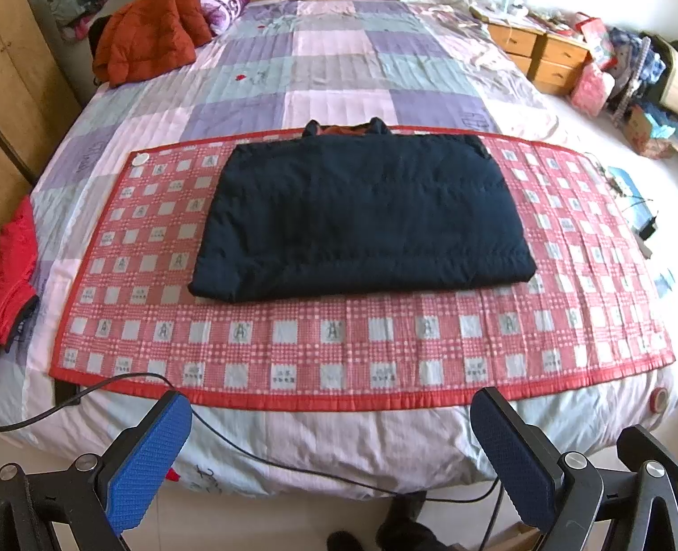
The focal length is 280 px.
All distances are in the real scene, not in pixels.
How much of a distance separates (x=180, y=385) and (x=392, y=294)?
1.233 feet

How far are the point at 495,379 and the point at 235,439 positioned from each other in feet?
1.326

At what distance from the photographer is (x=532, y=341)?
0.387 meters

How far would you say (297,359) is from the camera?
0.399 m

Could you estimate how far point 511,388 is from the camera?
0.360 metres

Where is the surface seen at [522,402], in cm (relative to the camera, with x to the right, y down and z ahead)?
(30.0, 20.5, 35.2)

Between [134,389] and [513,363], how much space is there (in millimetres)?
654

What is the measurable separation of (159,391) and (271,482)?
24.0cm

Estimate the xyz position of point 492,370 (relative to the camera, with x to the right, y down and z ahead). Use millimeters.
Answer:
(239, 146, 373)

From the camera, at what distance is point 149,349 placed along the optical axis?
408 millimetres

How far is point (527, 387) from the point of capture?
35.8 centimetres

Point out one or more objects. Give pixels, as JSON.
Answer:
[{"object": "red checked mat", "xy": [359, 346]}]

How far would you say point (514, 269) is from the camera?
0.424m

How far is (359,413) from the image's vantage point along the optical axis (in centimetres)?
36.0

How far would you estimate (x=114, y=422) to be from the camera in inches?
13.87
